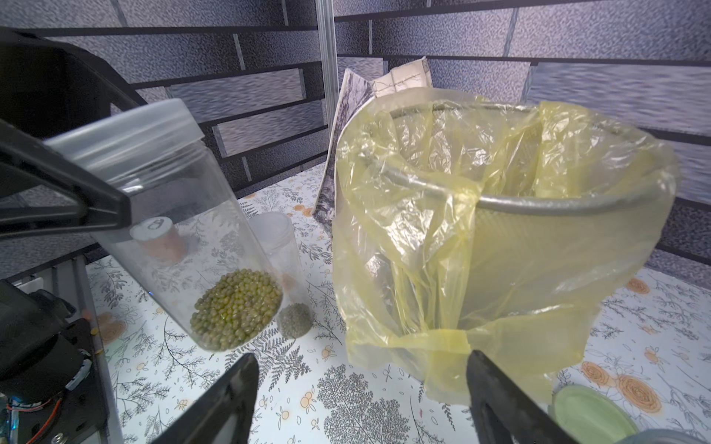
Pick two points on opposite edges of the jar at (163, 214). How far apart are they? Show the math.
True size ≈ 12.7 cm
Edges: (112, 116), (232, 347)
Apparent size = √((232 − 112)² + (347 − 116)²) = 260 px
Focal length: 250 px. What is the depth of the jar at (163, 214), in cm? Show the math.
Distance from the camera = focal length × true size / apparent size = 250 × 12.7 / 260 = 12.2 cm
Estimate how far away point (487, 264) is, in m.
0.157
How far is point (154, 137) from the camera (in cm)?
10.6
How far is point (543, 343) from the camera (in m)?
0.174
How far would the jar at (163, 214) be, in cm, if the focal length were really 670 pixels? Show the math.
Distance from the camera = focal length × true size / apparent size = 670 × 12.7 / 260 = 32.7 cm
